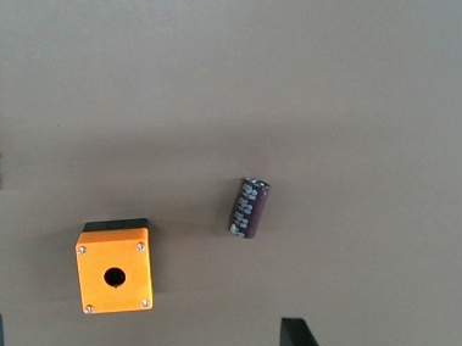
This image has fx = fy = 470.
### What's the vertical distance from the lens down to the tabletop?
The lens's height over the tabletop is 50.4 cm.

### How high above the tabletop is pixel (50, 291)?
Measured up from the tabletop, pixel (50, 291) is at 0.0 cm.

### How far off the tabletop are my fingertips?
To bring its tips level with the tabletop, the hand must descend 35.8 cm.

